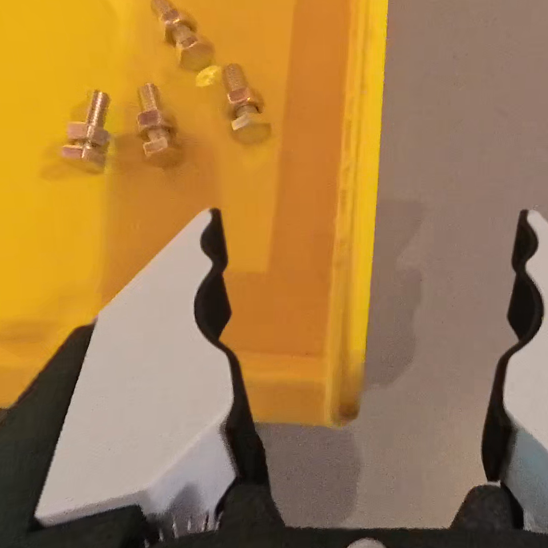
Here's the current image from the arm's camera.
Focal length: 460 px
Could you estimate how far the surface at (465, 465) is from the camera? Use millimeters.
194 millimeters.

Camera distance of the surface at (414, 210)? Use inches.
8.3 inches.

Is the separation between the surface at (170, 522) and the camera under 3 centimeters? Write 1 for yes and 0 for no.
0

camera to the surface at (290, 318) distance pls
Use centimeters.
21.5 centimeters.

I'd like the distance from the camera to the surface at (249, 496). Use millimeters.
64 millimeters.

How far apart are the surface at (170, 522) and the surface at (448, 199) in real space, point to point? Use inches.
7.2 inches.

